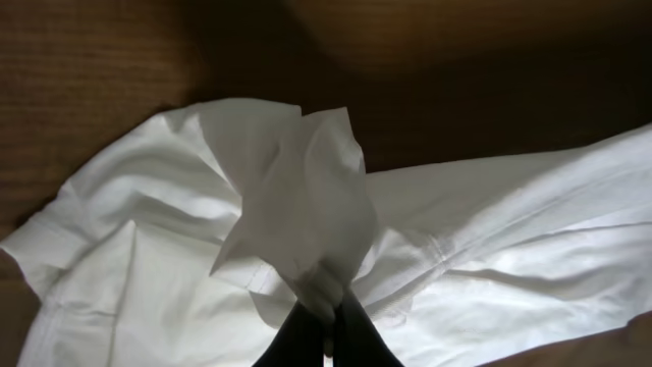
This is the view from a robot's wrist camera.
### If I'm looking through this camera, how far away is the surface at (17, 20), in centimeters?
16.8 cm

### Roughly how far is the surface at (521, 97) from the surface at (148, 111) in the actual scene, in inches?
11.3 in

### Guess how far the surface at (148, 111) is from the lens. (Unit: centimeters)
19.4 cm

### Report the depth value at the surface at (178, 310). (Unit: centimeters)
20.2 cm

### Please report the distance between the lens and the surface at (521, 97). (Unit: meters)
0.282 m

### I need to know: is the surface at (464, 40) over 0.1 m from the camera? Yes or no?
yes

